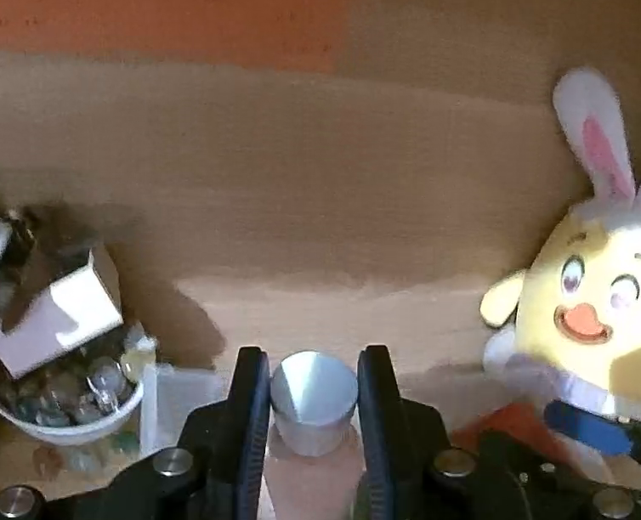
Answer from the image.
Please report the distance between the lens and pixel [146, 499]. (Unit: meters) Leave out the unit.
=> 0.070
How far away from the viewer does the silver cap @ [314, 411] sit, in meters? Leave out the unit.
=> 0.111
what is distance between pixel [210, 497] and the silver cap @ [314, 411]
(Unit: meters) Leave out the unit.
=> 0.040
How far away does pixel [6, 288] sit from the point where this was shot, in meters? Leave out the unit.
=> 0.215
